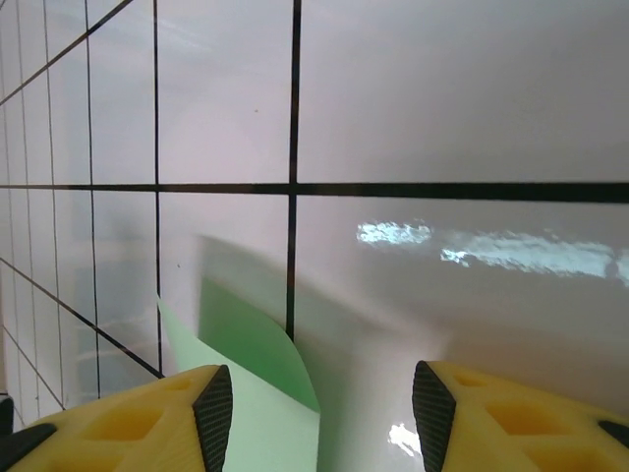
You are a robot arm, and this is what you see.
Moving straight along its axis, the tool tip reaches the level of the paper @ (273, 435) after 2.8cm.
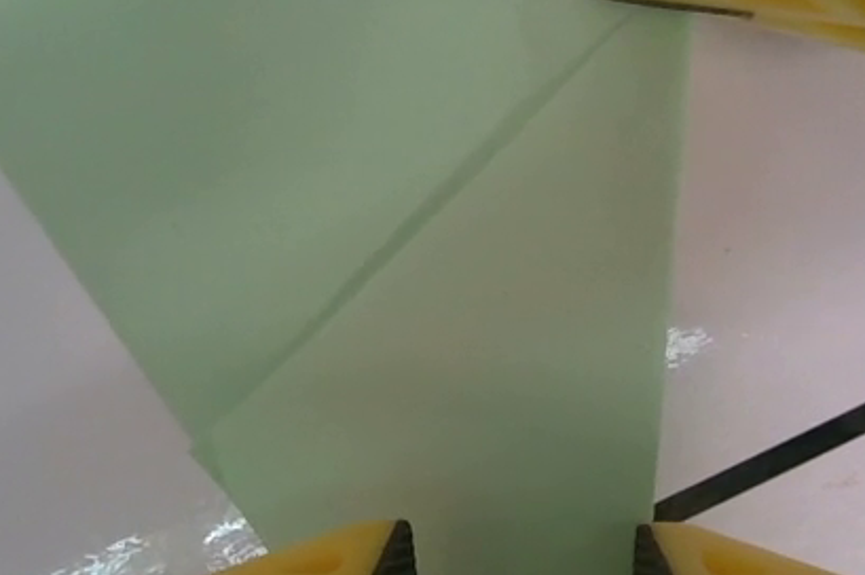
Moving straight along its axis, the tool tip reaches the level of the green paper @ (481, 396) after 3.1cm.
